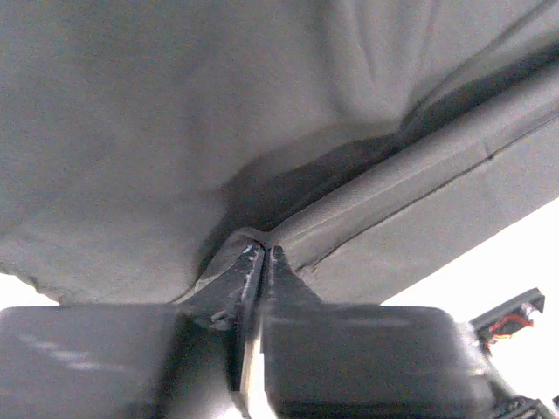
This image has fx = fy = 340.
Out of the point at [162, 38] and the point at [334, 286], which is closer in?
the point at [162, 38]
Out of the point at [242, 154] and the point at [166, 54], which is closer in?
the point at [166, 54]
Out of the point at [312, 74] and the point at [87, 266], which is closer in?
the point at [312, 74]
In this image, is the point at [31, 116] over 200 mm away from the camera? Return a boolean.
false
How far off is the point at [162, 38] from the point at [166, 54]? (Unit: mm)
5 mm
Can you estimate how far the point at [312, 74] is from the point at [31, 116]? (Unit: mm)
98 mm
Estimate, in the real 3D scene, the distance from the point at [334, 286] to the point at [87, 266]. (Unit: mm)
134 mm
